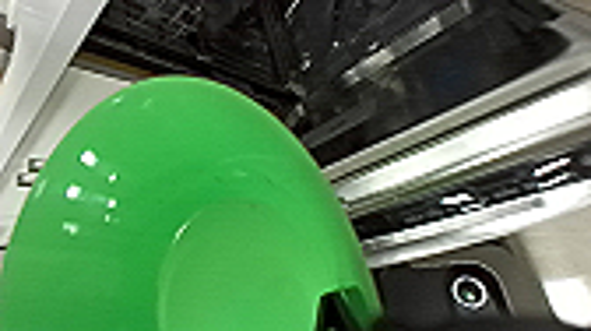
Operator: What's the depth to the spot at pixel <142, 160>? Answer in a sentence.
Robot: The spot at pixel <142, 160> has a depth from the camera of 17.8 cm.
Operator: In the actual world, the spot at pixel <445, 304> is how far from the bowl at <177, 220>? Answer in a sentence.
Robot: The actual distance between the spot at pixel <445, 304> and the bowl at <177, 220> is close to 60.9 cm.
Operator: From the camera's point of view, is the bowl at <177, 220> or the spot at pixel <198, 128> farther away? Answer in a sentence.
Robot: Of the spot at pixel <198, 128> and the bowl at <177, 220>, the more distant from the viewpoint is the bowl at <177, 220>.
Operator: Checking: how far is the spot at pixel <445, 304> from my camera right now? Answer in a sentence.
Robot: In this image, the depth of the spot at pixel <445, 304> is roughly 61.9 cm.
Operator: Depth estimate for the spot at pixel <459, 265>, please. Answer in a sentence.
Robot: The depth of the spot at pixel <459, 265> is 62.1 cm.
Operator: Do you think the spot at pixel <177, 44> or the spot at pixel <321, 22> is closer to the camera? Answer in a sentence.
Robot: Of the two, the spot at pixel <177, 44> and the spot at pixel <321, 22>, the one nearest the camera is the spot at pixel <177, 44>.
Operator: Has the spot at pixel <244, 86> got more than 200 cm of space between it and the camera?
Robot: no
